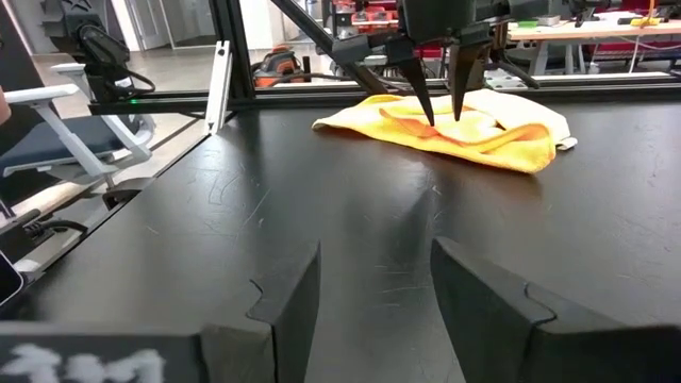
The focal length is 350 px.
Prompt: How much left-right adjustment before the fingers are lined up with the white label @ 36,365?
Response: 4.3 centimeters left

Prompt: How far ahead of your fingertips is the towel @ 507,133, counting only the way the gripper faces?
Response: approximately 22.8 centimeters

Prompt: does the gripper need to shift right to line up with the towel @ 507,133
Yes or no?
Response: yes

